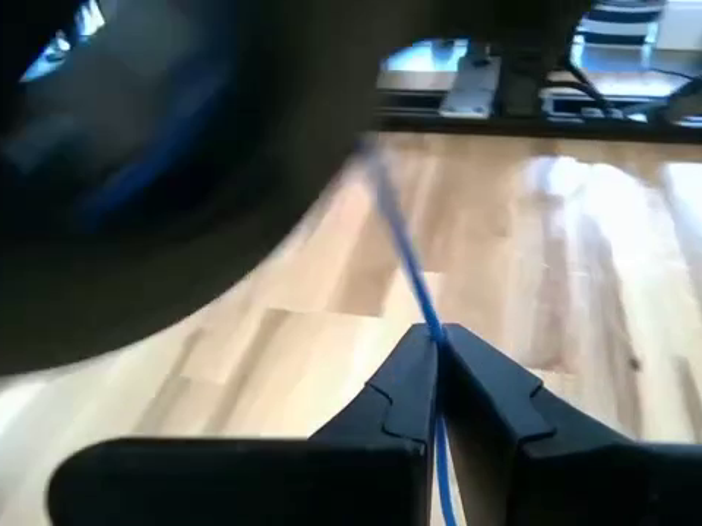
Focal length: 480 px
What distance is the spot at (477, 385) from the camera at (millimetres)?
The estimated depth of the spot at (477, 385) from the camera is 71mm.
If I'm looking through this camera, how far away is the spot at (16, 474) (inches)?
From the lens, the spot at (16, 474) is about 11.0in away.
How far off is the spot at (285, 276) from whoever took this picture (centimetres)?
The spot at (285, 276) appears at a camera distance of 36.7cm.
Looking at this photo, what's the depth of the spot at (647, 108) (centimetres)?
The distance from the camera to the spot at (647, 108) is 44.3cm.
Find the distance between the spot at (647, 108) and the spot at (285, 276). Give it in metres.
The Euclidean distance from the spot at (647, 108) to the spot at (285, 276) measures 0.383m.
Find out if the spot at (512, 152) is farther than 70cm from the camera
No.
